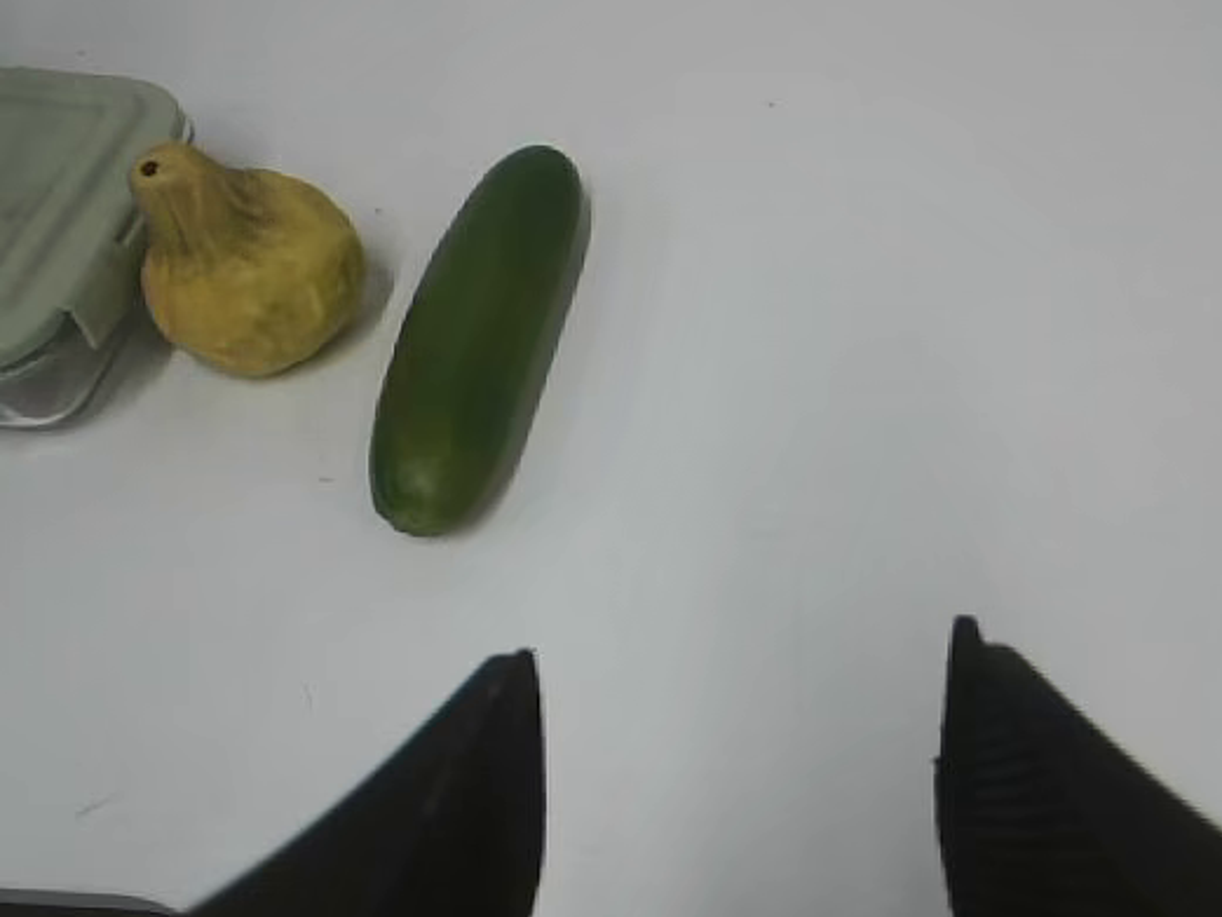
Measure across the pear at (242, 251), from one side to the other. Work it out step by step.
Physical size ≈ 7.1 cm
Edges: (206, 362), (269, 170)
Size in the image = √((269 − 206)² + (362 − 170)²) = 202 px
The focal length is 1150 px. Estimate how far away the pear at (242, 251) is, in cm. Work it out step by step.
Depth = focal length × physical size ÷ size in the image = 1150 × 7.1 ÷ 202 = 40.4 cm
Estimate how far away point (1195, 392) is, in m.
0.445
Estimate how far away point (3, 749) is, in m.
0.351
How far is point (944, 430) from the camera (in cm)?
43.2
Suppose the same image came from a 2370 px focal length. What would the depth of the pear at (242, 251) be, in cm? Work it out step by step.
Depth = focal length × physical size ÷ size in the image = 2370 × 7.1 ÷ 202 = 83.3 cm
